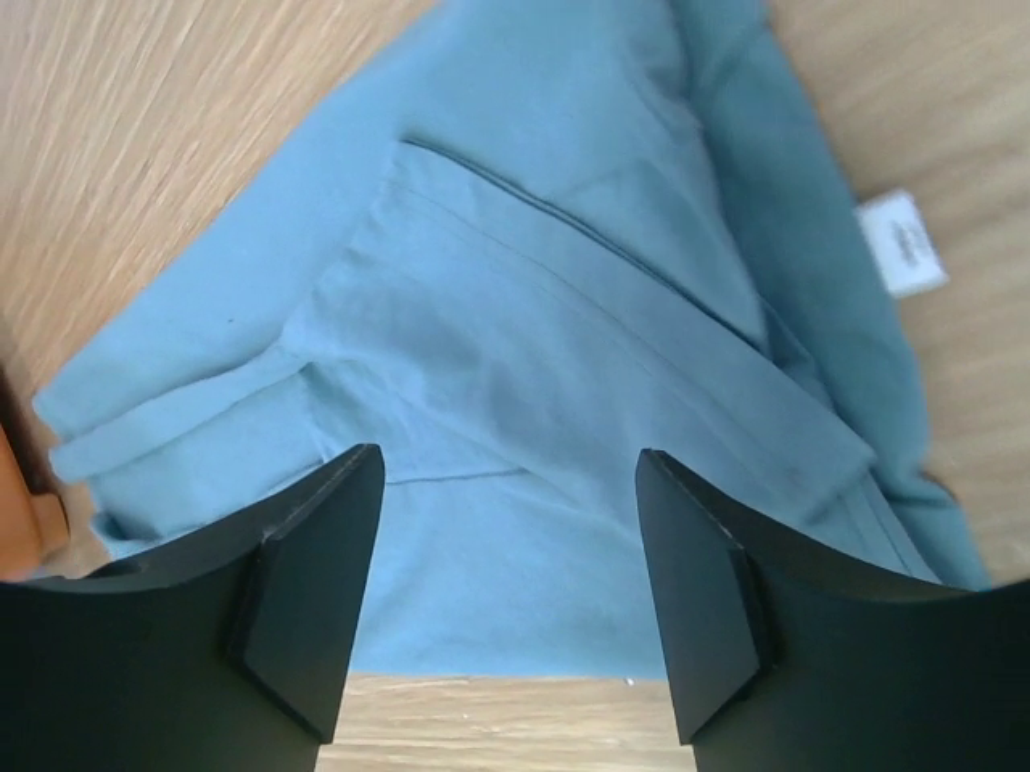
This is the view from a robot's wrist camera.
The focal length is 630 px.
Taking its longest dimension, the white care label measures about 2.6 cm.
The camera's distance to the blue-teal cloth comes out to 21.9 cm.
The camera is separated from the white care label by 16.1 cm.
